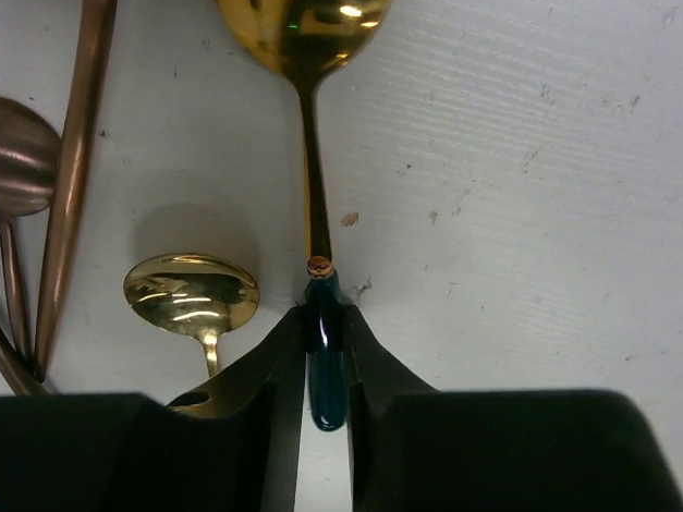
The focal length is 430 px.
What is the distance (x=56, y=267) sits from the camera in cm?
13.6

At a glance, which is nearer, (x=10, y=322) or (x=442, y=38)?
(x=442, y=38)

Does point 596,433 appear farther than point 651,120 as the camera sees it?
No

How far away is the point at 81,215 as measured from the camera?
0.415 feet

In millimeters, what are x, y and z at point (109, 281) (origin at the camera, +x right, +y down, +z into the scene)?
(-77, 9, 142)

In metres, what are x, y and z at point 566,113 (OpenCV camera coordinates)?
(0.058, -0.036, 0.109)

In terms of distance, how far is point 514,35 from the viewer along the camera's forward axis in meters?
0.099

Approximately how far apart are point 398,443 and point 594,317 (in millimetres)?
146

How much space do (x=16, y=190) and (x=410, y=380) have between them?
11.6cm

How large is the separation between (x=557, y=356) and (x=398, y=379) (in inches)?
4.23

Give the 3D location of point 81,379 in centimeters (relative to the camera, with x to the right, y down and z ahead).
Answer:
(-10.5, 5.0, 17.1)

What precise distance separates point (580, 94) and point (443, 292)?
69mm

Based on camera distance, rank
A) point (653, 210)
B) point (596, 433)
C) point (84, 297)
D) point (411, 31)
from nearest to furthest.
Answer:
point (596, 433) < point (411, 31) < point (653, 210) < point (84, 297)

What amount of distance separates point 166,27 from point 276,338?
7.8 cm

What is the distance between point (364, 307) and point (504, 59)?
85 millimetres

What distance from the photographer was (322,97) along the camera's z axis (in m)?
0.107

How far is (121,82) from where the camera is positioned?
10.5 cm

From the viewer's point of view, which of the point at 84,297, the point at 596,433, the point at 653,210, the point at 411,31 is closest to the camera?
the point at 596,433

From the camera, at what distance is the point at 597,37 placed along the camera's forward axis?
9.9 cm

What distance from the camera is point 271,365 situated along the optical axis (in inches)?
3.60

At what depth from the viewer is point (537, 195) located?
123mm

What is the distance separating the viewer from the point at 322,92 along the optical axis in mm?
107

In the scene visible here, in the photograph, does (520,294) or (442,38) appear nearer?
(442,38)
